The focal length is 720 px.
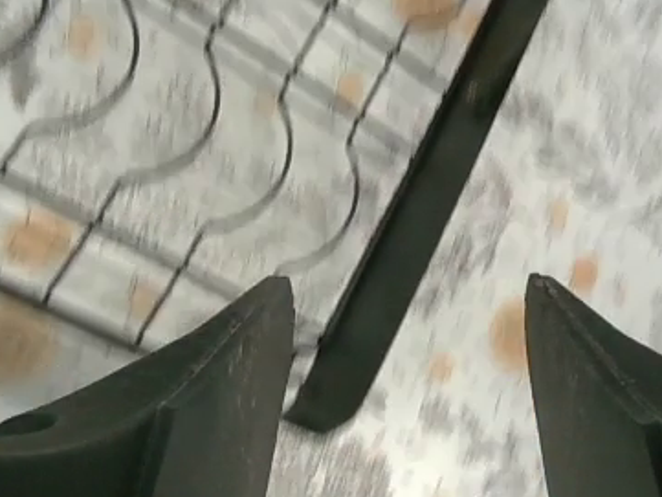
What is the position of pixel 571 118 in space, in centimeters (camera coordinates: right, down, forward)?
(13.5, -7.3, 39.1)

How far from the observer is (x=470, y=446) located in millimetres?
365

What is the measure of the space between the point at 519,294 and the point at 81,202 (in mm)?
219

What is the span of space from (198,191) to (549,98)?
0.200 meters

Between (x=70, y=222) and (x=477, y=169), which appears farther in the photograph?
(x=477, y=169)

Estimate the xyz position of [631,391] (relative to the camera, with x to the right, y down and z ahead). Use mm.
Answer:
(36, 17, 83)

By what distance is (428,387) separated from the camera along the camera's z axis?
355 millimetres

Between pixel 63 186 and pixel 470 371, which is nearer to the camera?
pixel 63 186

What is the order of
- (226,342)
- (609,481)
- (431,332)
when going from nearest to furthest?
(609,481) < (226,342) < (431,332)

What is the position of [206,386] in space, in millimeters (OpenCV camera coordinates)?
(-15, 17, 93)

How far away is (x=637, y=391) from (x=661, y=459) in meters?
0.018

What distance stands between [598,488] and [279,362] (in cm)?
6.4

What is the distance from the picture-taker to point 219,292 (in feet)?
1.029

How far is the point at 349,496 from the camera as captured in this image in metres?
0.338

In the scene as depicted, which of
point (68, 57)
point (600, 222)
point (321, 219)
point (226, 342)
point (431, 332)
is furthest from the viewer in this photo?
point (600, 222)

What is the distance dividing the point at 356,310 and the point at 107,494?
23.7 centimetres

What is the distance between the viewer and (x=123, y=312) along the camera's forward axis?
0.981ft

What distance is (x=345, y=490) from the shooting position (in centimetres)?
33.8

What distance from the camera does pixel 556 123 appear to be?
387mm

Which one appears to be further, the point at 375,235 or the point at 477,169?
the point at 477,169

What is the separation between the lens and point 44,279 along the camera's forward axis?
287 millimetres

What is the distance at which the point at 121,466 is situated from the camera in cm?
6.7

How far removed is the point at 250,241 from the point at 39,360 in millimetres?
93
